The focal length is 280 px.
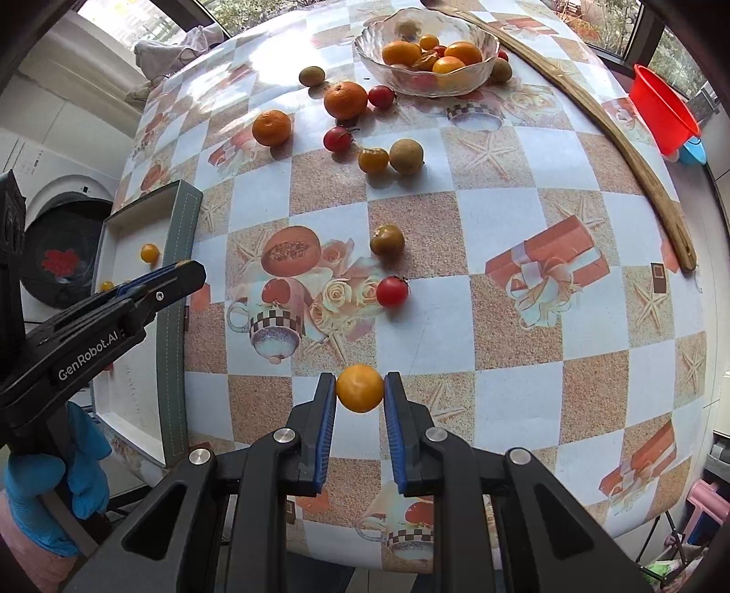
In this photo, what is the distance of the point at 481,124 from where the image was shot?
0.177 metres

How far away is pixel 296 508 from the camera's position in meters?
0.186

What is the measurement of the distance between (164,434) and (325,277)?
20.6 cm

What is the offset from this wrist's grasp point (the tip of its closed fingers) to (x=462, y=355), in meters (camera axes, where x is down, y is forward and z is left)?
(-0.008, 0.042, -0.066)

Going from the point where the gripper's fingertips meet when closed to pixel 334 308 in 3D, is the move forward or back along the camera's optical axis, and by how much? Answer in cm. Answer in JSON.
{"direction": "forward", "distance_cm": 6.7}

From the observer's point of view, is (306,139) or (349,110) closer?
(349,110)

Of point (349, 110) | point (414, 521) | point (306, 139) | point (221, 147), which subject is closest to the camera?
point (414, 521)

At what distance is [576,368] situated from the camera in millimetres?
147

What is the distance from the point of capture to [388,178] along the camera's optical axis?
0.194 metres

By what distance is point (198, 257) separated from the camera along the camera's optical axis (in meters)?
0.239

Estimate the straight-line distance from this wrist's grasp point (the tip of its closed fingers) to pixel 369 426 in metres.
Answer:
0.069

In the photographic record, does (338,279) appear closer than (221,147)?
Yes

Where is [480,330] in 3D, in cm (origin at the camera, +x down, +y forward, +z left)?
(1.2, 16.9, -7.9)

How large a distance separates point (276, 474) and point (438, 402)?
134mm

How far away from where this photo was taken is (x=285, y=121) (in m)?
0.202

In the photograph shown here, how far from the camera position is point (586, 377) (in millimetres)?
143

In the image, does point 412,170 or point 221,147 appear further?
point 221,147

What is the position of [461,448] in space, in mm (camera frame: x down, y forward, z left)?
(39, 70, -30)

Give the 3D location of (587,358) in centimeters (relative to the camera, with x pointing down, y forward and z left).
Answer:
(3.3, 14.5, -16.0)

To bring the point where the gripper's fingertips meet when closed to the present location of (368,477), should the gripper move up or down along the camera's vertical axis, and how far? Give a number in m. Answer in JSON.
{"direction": "down", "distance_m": 0.084}

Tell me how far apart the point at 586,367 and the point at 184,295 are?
0.265m

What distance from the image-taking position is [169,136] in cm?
29.1

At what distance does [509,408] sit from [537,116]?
242 millimetres

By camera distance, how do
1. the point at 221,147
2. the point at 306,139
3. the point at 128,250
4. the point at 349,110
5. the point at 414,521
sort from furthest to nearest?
the point at 128,250 > the point at 221,147 > the point at 306,139 > the point at 349,110 > the point at 414,521

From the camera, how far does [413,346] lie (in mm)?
180

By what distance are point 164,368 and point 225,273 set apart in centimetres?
10.4

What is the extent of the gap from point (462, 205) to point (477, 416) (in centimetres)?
14.5
